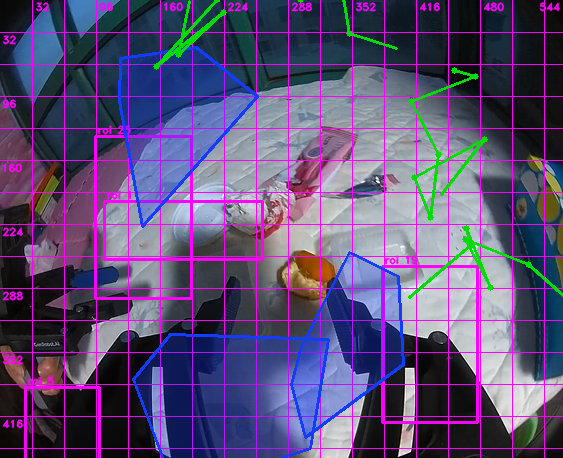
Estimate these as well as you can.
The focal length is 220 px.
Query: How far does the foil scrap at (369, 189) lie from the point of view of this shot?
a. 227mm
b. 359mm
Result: a
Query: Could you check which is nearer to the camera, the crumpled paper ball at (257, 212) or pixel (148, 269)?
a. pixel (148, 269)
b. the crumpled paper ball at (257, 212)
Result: b
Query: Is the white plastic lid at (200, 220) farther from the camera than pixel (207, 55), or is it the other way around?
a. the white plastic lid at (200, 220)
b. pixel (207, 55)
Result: b
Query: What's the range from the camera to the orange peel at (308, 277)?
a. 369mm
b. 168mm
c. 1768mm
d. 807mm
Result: b
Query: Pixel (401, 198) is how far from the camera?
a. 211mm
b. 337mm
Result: a
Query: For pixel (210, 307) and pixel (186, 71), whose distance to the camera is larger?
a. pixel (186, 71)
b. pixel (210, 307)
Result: a
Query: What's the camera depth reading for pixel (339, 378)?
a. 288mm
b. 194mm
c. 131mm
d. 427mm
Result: c
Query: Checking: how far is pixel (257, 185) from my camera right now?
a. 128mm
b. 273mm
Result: b
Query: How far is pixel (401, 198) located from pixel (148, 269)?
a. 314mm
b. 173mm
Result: a
